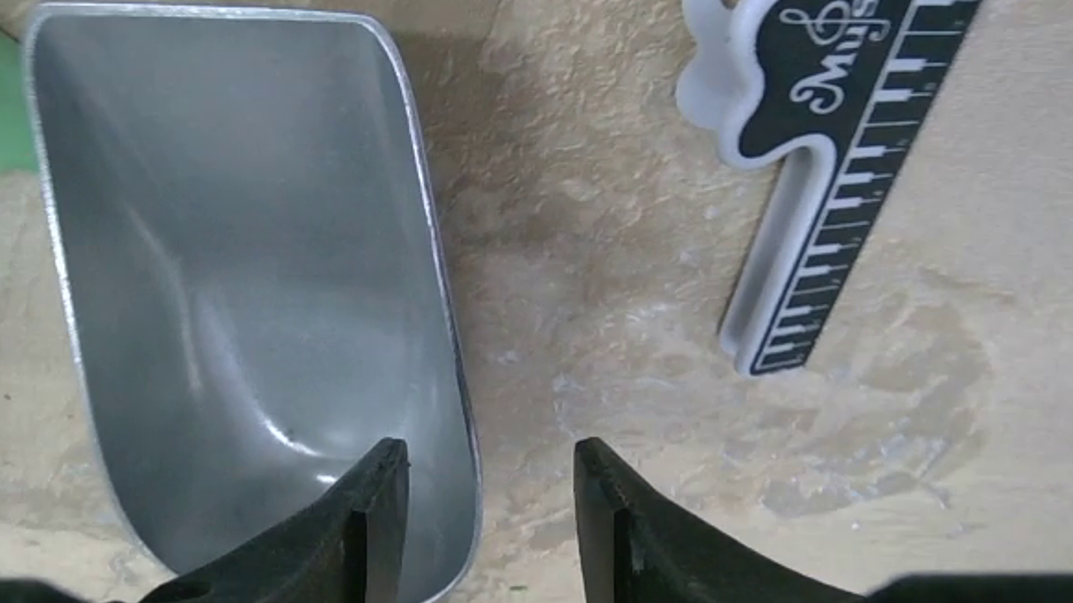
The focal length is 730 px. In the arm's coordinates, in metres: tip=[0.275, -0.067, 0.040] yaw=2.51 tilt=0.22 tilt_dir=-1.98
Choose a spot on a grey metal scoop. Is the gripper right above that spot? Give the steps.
Grey metal scoop: pixel (259, 316)
Spot straight below the gripper: (497, 355)
Offset right in the picture ~ -0.053 m
Offset up in the picture ~ 0.015 m
Picture right, in the arm's axes = (cos(yaw), sin(yaw)) = (cos(2.51), sin(2.51)) = (-0.807, 0.590)
Picture up, in the arm's axes = (-sin(yaw), cos(yaw)) = (-0.590, -0.807)
Move = offset right * picture right + offset up * picture up = -0.053 * (-0.807, 0.590) + 0.015 * (-0.590, -0.807) = (0.034, -0.043) m
Target = tip + move = (0.275, -0.067) + (0.034, -0.043) = (0.309, -0.110) m
Distance to move = sqrt(0.034**2 + (-0.043)**2) = 0.055 m
Lined up (within 0.02 m)? 0.055 >= 0.02, so no
